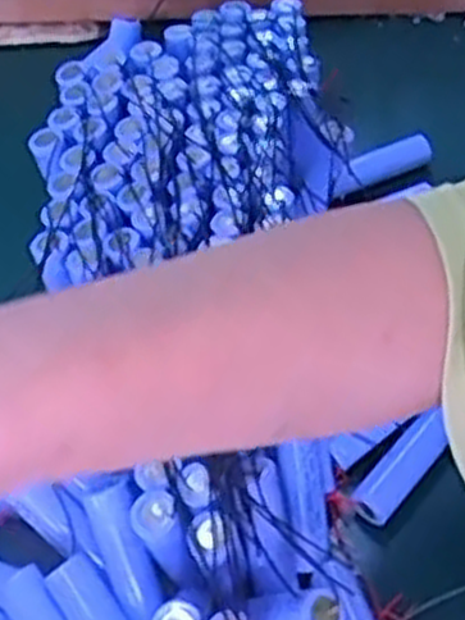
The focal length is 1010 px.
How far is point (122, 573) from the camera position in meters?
0.417

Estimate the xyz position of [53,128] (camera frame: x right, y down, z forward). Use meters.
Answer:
(-0.095, -0.096, 0.537)

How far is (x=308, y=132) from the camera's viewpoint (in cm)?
50.8

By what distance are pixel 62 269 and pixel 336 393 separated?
21.5cm

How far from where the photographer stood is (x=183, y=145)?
1.678ft

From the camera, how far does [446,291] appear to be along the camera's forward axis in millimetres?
314

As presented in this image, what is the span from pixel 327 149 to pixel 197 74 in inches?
3.80

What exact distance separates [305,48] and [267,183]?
105mm

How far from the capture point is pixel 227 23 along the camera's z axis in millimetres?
578

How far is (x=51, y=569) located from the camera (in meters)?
0.418

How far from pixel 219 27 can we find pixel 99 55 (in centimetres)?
7.1

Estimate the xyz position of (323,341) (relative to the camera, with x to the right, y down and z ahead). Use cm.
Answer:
(2.6, 0.8, 28.5)

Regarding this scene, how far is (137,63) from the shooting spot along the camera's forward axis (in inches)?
22.11

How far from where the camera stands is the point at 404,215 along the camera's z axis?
12.88 inches

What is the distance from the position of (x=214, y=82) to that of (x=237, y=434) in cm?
29.9

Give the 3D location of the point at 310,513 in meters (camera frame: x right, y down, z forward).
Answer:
(0.032, 0.082, 0.423)

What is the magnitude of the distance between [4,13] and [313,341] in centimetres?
49.4

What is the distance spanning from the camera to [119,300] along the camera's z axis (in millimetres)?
237
